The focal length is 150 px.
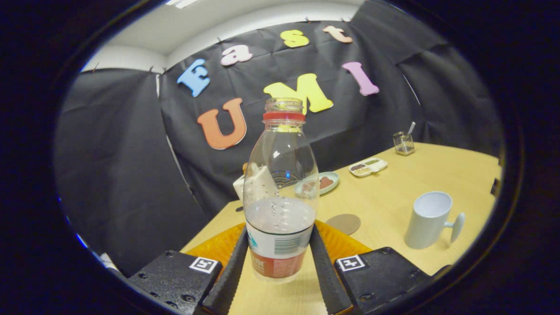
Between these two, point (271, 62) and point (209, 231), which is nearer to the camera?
point (209, 231)

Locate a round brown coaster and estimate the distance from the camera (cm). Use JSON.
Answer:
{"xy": [343, 223], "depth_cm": 31.7}

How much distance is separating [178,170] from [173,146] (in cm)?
20.6

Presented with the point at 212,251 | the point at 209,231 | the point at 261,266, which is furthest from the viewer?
the point at 209,231

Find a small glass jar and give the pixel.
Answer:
(403, 143)

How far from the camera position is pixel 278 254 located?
10.0 cm

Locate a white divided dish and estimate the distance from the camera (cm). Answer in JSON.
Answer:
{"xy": [368, 166], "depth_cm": 58.6}

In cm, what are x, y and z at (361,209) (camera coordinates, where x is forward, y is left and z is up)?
(34.9, -21.7, -15.6)

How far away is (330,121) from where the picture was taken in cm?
81.9

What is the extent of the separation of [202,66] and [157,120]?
565mm

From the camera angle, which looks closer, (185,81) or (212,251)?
(212,251)

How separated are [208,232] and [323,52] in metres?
1.342

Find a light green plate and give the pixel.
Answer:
[327,182]

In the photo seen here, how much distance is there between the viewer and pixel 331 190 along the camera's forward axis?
1.797ft

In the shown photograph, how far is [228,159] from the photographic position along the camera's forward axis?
894 millimetres

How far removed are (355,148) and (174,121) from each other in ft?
3.906

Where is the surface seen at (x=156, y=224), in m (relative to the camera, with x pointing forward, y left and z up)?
(0.573, 0.692, -0.423)

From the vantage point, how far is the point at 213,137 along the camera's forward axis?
0.895m

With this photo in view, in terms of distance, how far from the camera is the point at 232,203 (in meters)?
0.860

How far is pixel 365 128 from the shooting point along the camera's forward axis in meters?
0.804

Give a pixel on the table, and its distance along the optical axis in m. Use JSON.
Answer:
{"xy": [395, 195], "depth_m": 0.336}

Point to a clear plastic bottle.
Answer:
[280,195]

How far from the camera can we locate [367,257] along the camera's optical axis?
6.1cm
